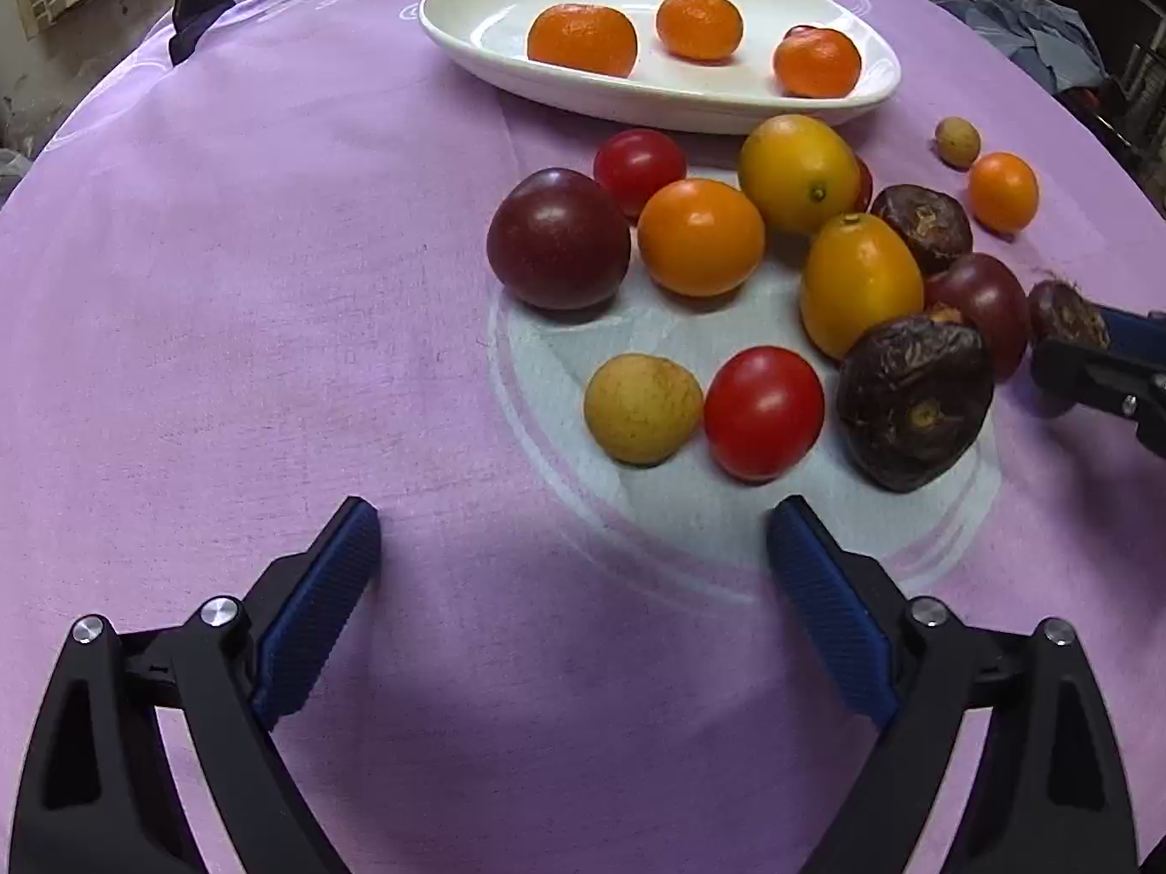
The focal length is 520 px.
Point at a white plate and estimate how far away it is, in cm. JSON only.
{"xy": [479, 12], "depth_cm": 24.8}
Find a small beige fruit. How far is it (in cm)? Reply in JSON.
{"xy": [645, 404], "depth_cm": 11.1}
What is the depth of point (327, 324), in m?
0.148
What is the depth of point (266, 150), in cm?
20.3
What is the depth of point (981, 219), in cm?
17.7
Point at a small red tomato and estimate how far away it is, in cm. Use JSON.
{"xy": [762, 404], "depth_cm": 10.7}
